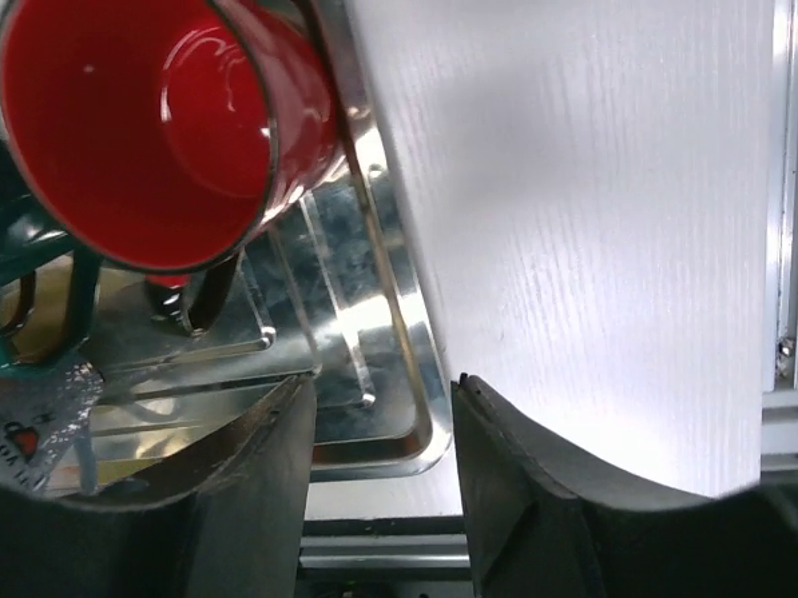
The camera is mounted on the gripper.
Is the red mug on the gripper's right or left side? For the red mug, it's left.
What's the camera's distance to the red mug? Looks like 206 mm.
